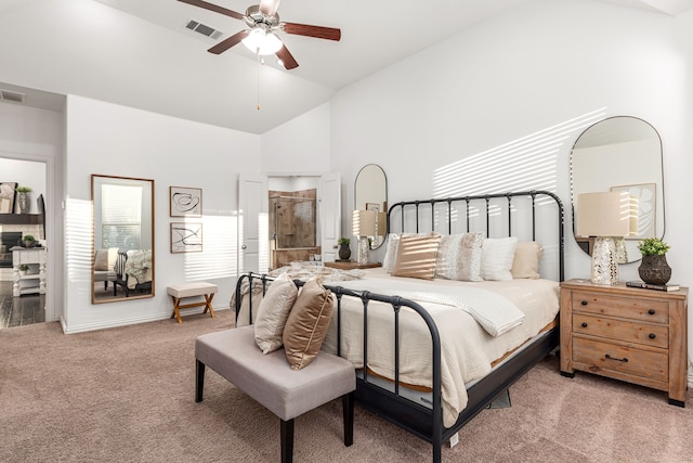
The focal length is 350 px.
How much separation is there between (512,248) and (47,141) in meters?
5.75

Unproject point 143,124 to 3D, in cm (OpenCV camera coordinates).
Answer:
(-269, -142, 462)

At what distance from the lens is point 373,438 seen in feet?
6.27

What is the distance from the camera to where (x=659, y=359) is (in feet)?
7.47

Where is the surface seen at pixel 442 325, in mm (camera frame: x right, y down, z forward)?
(449, 441, 1635)

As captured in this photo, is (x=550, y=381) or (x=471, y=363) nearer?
(x=471, y=363)

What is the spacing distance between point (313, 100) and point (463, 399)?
4.86 metres

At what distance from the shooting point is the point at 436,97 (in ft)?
13.3

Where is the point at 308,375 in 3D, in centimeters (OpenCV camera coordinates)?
(-18, 69, 167)

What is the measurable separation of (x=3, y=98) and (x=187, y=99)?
200 cm

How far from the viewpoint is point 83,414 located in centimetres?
222

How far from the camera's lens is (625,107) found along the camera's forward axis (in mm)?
2793

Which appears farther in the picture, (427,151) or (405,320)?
(427,151)

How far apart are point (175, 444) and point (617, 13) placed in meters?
4.37

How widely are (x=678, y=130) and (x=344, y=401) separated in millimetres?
3038

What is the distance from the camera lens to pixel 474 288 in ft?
7.80

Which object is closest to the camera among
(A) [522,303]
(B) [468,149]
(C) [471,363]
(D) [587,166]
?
(C) [471,363]

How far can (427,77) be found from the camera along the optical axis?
414cm

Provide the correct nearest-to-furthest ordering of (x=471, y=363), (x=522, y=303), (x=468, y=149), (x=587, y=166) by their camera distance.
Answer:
(x=471, y=363), (x=522, y=303), (x=587, y=166), (x=468, y=149)

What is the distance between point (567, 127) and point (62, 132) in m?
5.92

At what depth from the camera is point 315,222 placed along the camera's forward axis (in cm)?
818

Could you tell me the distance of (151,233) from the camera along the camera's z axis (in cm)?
464

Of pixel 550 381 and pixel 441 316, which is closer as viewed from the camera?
pixel 441 316
